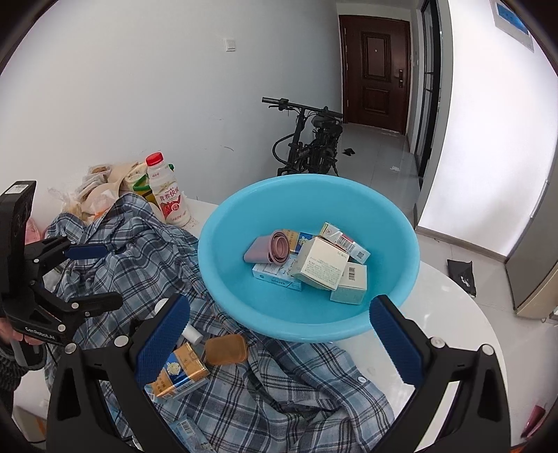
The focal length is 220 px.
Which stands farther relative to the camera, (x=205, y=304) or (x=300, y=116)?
(x=300, y=116)

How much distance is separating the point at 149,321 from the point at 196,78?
1158mm

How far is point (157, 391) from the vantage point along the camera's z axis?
7.48 inches

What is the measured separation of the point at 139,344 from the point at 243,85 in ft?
4.83

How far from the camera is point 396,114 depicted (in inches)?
114.01

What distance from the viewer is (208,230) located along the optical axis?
29.7 centimetres

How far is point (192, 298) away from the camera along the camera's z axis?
34.7 cm

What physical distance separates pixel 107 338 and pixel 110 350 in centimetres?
32.3

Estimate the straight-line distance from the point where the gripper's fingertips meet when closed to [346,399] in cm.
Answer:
17.0

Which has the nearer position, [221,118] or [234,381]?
[234,381]

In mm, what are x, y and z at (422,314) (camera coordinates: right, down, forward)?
(242, 135, 281)

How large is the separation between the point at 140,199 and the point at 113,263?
0.566ft

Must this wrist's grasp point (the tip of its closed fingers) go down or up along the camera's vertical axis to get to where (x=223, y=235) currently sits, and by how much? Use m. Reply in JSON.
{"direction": "up", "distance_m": 0.034}

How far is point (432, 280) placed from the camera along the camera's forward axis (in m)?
0.32

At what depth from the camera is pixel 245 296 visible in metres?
0.32

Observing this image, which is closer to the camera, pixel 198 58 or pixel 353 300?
pixel 353 300

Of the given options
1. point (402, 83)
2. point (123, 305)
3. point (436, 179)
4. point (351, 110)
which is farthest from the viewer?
point (351, 110)

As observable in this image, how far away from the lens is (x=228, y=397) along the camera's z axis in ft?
0.73

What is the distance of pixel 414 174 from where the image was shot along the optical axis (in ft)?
6.68

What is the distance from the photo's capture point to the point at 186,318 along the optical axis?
0.10 meters

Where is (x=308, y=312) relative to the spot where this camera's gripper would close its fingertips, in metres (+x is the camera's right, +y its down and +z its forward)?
(0.046, 0.085, 0.183)

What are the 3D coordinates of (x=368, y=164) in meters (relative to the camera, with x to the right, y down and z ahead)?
(1.051, -0.800, 2.232)

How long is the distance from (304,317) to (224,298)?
14.8 centimetres

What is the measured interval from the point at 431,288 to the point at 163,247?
0.54 metres

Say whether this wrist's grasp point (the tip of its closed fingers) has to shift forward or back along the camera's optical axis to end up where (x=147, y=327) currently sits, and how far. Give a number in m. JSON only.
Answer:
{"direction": "back", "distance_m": 0.056}

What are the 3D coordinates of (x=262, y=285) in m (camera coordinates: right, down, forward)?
(-0.026, 0.087, 0.354)

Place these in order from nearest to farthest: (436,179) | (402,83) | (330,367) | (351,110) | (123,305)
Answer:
1. (330,367)
2. (123,305)
3. (436,179)
4. (402,83)
5. (351,110)
